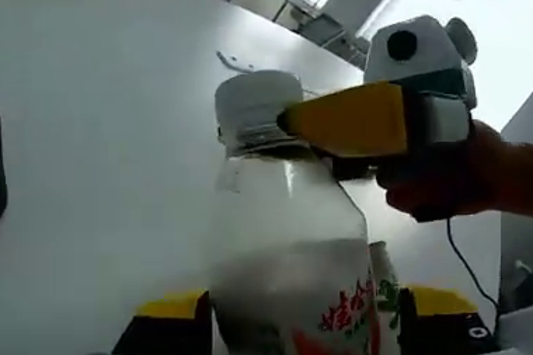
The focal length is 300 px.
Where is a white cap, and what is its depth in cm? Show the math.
Position in the image: (250, 100)
Endpoints: (254, 71), (265, 144)
Apparent span = sqrt((265 - 254)^2 + (144 - 71)^2) = 74 px
Real span ≈ 2.4 cm
Depth = focal length * real span / apparent span = 300 * 2.4 / 74 = 9.7 cm
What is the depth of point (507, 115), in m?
2.083
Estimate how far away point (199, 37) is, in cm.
47.4
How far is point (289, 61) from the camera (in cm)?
73.3
